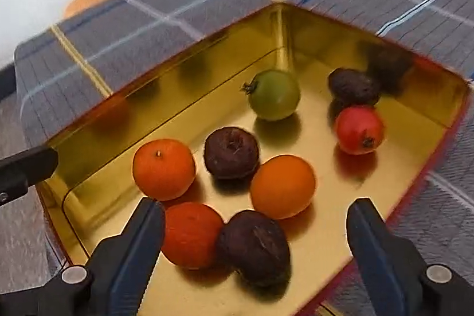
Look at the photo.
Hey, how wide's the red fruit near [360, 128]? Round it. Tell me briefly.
Roughly 1 inch.
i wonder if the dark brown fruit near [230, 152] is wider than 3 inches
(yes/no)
No.
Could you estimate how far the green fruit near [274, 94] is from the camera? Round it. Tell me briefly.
Approximately 9 inches.
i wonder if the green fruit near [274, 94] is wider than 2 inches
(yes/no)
No.
